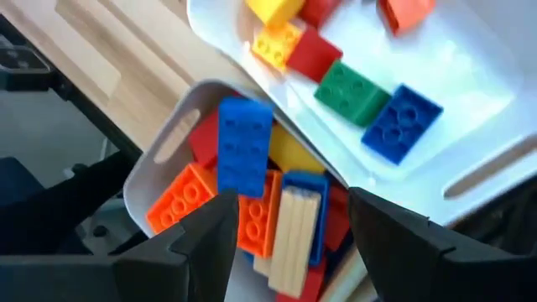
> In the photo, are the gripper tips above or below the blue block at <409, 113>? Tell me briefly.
The gripper tips appear below the blue block at <409, 113> in the photo.
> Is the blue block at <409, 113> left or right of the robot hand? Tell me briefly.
That's right.
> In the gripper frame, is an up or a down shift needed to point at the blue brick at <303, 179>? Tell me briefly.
You'd move down.
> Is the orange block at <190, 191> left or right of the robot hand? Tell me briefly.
That's left.
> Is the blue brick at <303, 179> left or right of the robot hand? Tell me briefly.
That's right.
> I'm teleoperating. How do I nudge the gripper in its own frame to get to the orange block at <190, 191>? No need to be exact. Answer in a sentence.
You'd move 7 centimetres to the left, 4 centimetres down and 9 centimetres forward.
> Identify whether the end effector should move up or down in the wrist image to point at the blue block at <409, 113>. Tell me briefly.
Up in the wrist-cam view.
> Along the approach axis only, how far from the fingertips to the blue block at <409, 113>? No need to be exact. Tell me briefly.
The blue block at <409, 113>: 9 centimetres.
